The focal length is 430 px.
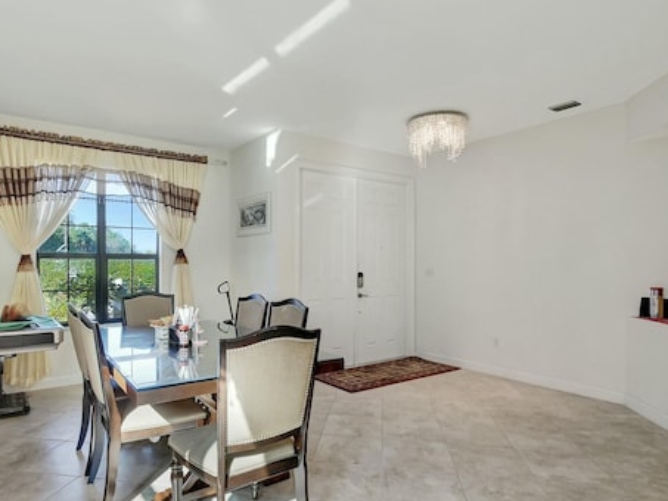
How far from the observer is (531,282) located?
4.70 metres

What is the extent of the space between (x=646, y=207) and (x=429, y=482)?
311 cm

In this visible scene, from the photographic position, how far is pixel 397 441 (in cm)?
310

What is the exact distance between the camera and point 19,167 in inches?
153

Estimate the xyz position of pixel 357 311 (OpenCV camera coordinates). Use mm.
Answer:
(272, 747, 5265)

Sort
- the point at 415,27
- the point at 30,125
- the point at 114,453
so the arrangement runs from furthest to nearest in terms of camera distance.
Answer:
the point at 30,125, the point at 415,27, the point at 114,453

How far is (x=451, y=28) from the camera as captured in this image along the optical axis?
271cm

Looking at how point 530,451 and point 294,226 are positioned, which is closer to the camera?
point 530,451

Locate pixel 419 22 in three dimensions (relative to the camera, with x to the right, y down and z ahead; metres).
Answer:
(0.50, -1.35, 2.63)

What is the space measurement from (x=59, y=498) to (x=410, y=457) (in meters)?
2.07

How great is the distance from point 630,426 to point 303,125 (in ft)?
12.7

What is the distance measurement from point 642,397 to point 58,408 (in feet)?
16.3

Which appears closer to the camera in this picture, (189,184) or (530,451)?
(530,451)

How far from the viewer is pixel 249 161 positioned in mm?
4962

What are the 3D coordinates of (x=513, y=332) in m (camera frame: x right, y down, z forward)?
(1.94, 0.89, 4.82)

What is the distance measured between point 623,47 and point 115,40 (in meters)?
3.34

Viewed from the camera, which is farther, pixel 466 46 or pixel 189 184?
pixel 189 184

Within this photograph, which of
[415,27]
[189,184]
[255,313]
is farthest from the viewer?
[189,184]

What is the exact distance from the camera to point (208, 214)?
16.8 feet

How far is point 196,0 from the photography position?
2308 millimetres

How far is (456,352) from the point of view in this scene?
5.36 metres

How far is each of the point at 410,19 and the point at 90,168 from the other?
346 cm

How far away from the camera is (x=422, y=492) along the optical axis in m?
2.41
